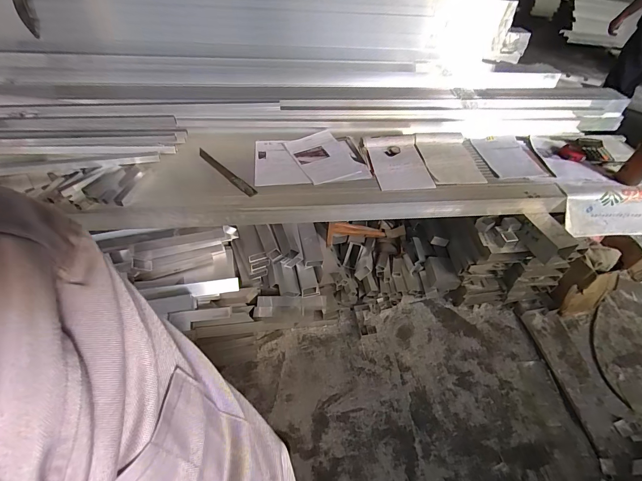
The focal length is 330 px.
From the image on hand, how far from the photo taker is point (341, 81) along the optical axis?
1.794m

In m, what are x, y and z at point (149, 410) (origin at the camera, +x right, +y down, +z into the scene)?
(-0.085, 0.084, 0.172)

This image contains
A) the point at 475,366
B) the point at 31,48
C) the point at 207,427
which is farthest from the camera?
the point at 31,48

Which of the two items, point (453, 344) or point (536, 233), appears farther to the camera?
point (453, 344)

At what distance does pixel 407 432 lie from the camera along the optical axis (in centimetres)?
123.2

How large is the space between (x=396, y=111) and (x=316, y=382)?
1.163 m

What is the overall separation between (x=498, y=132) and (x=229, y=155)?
1123 mm

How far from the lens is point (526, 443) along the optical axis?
120.7 centimetres

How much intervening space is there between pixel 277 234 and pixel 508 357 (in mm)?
1110

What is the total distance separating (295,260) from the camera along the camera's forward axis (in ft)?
4.653

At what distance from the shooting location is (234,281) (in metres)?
1.285

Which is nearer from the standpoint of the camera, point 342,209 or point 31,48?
point 342,209

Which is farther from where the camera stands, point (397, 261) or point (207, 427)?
point (397, 261)

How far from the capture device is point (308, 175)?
3.986ft

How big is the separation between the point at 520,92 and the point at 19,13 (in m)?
2.696

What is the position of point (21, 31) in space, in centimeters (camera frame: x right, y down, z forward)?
(-172.0, -121.0, 198.2)

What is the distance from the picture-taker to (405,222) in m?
1.538

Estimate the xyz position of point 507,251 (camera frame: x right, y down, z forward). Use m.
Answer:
(0.699, 0.040, 1.218)

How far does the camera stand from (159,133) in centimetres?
124.4

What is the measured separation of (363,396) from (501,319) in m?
0.724

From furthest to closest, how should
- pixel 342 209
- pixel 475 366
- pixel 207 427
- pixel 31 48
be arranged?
pixel 31 48
pixel 475 366
pixel 342 209
pixel 207 427

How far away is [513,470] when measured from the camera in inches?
45.61

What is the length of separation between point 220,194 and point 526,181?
1.100 metres
